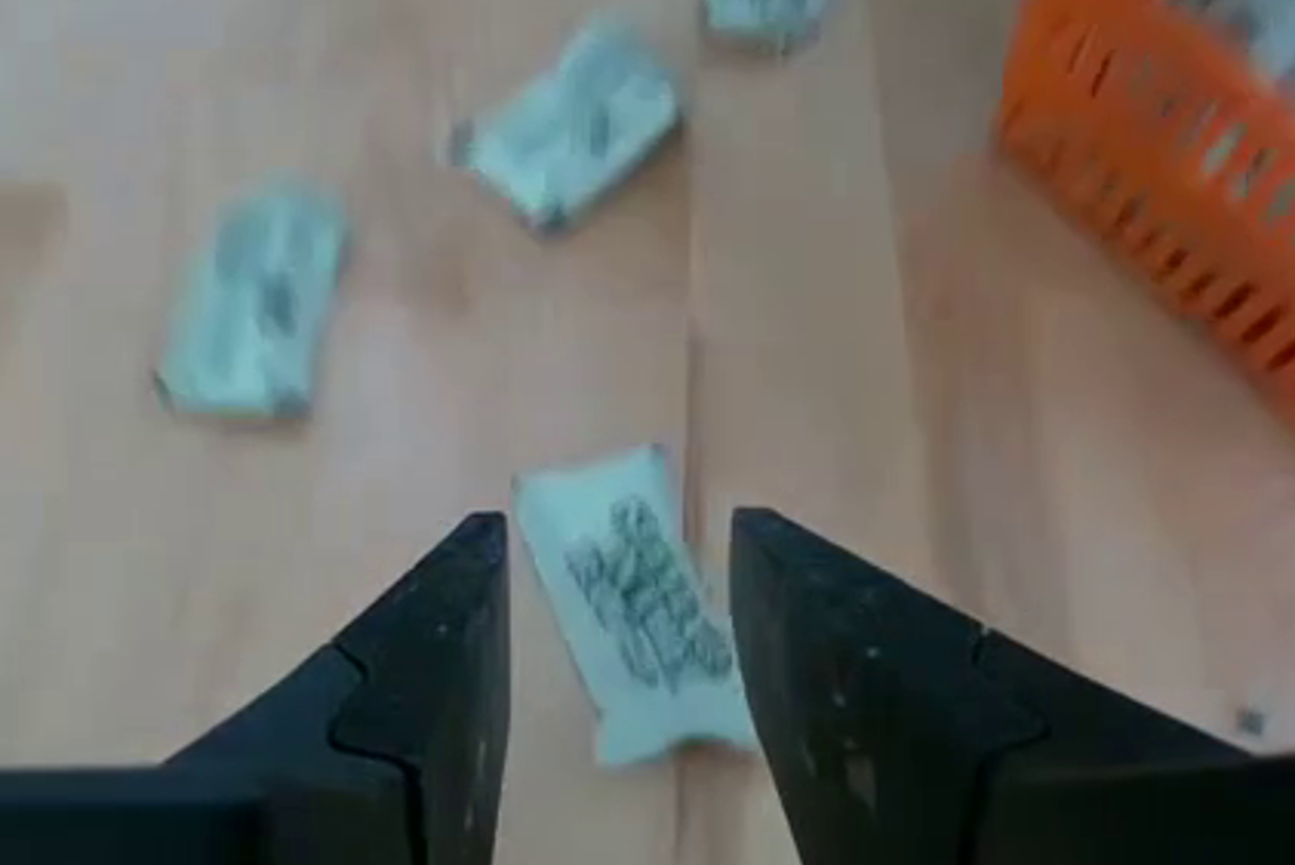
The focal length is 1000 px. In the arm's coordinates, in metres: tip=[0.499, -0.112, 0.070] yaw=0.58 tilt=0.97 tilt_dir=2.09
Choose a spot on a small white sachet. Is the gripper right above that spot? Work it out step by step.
Small white sachet: pixel (650, 644)
Where the gripper would land: (543, 722)
Error right in the picture: about 0.018 m
Error up in the picture: about 0.012 m
Picture right, in the arm's axes = (cos(yaw), sin(yaw)) = (cos(0.58), sin(0.58)) = (0.836, 0.548)
Picture up, in the arm's axes = (-sin(yaw), cos(yaw)) = (-0.548, 0.836)
Move = error right * picture right + error up * picture up = 0.018 * (0.836, 0.548) + 0.012 * (-0.548, 0.836) = (0.008, 0.020) m
Target = tip + move = (0.499, -0.112) + (0.008, 0.020) = (0.507, -0.092) m
Length of the move = sqrt(0.008^2 + 0.020^2) = 0.022 m
Lined up (within 0.02 m)? 0.022 >= 0.02, so no
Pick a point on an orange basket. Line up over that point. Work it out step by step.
Orange basket: pixel (1271, 232)
Where the gripper would land: (543, 722)
Error right in the picture: about 0.135 m
Error up in the picture: about 0.082 m
Picture right, in the arm's axes = (cos(yaw), sin(yaw)) = (cos(0.58), sin(0.58)) = (0.836, 0.548)
Picture up, in the arm's axes = (-sin(yaw), cos(yaw)) = (-0.548, 0.836)
Move = error right * picture right + error up * picture up = 0.135 * (0.836, 0.548) + 0.082 * (-0.548, 0.836) = (0.068, 0.143) m
Target = tip + move = (0.499, -0.112) + (0.068, 0.143) = (0.567, 0.031) m
Length of the move = sqrt(0.068^2 + 0.143^2) = 0.158 m
Lined up before the move (within 0.02 m)? 0.158 >= 0.02, so no
